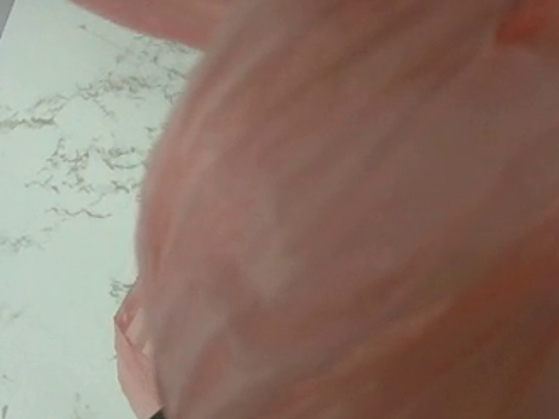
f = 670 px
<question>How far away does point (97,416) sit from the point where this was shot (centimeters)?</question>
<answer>46.1 cm</answer>
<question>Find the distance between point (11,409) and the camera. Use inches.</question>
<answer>20.0 in</answer>
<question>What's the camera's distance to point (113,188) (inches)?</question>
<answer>18.7 in</answer>
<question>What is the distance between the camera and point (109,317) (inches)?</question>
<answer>18.3 in</answer>
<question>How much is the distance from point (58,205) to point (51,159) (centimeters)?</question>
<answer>3.8 cm</answer>
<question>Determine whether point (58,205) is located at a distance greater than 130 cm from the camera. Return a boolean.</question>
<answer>false</answer>
